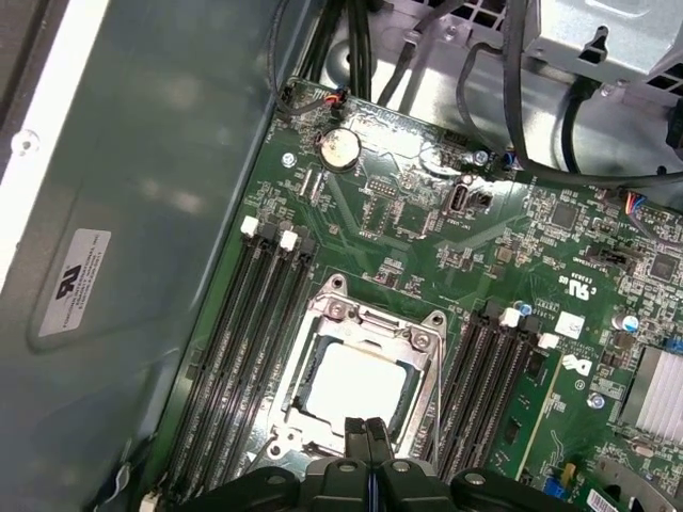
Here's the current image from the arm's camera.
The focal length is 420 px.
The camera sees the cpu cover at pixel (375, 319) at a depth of 216 mm.
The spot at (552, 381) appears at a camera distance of 187 mm.
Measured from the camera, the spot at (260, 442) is 221 mm away.
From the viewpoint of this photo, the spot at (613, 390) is 219 mm away.
